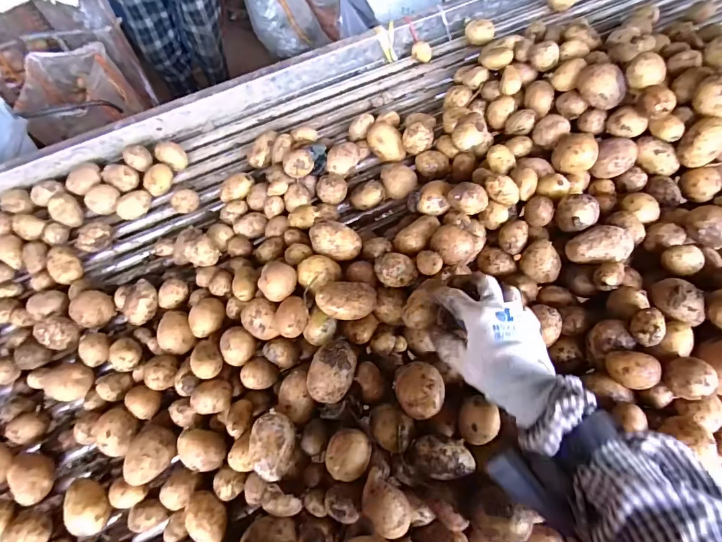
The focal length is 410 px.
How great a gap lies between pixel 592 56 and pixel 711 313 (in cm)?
39.9

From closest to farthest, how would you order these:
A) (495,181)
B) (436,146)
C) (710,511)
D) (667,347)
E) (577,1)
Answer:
(710,511)
(667,347)
(495,181)
(436,146)
(577,1)

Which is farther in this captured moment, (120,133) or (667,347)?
(120,133)

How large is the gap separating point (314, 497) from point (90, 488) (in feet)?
0.84

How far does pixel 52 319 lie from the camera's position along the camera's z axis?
55.0 centimetres

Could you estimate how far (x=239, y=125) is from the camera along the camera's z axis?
75.0 cm

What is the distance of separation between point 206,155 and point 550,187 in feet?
1.80

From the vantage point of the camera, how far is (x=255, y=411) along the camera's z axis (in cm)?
49.6

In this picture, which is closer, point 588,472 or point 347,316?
point 588,472

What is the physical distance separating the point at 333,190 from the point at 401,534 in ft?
1.46

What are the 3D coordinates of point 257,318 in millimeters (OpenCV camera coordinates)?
(-125, 57, 496)

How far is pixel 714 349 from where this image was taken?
42.7 centimetres

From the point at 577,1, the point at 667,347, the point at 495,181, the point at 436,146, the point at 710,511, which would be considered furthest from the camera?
the point at 577,1

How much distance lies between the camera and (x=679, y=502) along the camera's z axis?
10.82 inches

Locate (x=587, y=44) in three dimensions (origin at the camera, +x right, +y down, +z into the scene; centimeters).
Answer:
(36.5, -36.5, 66.6)

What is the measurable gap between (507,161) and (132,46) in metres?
1.64

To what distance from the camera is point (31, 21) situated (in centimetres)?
154.5

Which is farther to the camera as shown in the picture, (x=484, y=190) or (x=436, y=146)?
(x=436, y=146)

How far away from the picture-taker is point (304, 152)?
0.61m

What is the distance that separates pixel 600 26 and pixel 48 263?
40.23 inches

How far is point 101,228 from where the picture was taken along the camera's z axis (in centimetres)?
62.4

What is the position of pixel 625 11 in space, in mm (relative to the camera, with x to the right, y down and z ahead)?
(497, -487, 777)

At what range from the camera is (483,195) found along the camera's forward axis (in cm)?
53.2
